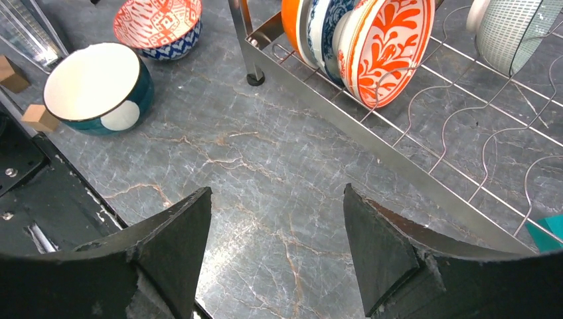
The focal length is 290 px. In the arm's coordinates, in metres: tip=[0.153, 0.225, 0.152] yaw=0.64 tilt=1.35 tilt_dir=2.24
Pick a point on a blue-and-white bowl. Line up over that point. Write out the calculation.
Blue-and-white bowl: at (321, 20)
Going straight down, the gripper lands at: (293, 244)
Gap right in the image ≈ 0.034 m
Gap up in the image ≈ 0.163 m
Image right, in the arm's axes = (cos(yaw), sin(yaw)) = (cos(0.64), sin(0.64)) = (0.802, 0.597)
Image up, in the arm's axes = (-sin(yaw), cos(yaw)) = (-0.597, 0.802)
Move = gap right * image right + gap up * image up = 0.034 * (0.802, 0.597) + 0.163 * (-0.597, 0.802) = (-0.070, 0.151) m
Target = tip + move = (0.153, 0.225) + (-0.070, 0.151) = (0.083, 0.376) m
Length of the move = sqrt((-0.070)^2 + 0.151^2) = 0.166 m
Lined up to begin with (within 0.02 m)? 0.166 >= 0.02, so no
